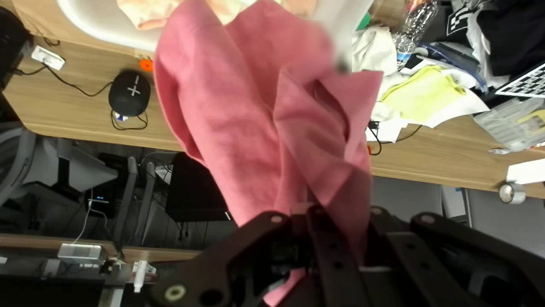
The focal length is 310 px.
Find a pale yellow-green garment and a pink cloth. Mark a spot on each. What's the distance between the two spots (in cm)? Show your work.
Pale yellow-green garment: pixel (430, 91), depth ≈ 80.0 cm
Pink cloth: pixel (228, 105), depth ≈ 16.5 cm
Offset in the image plane ≈ 44.7 cm
Depth offset = 80.0 − 16.5 = 63.5 cm
Straight-line distance = √(offset in the image plane² + depth offset²) = √(44.7² + 63.5²) = 77.7 cm
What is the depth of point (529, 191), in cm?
144.3
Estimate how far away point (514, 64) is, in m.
0.652
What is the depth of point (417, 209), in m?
1.400
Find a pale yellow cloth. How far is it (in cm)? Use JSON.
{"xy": [148, 13], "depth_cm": 32.2}
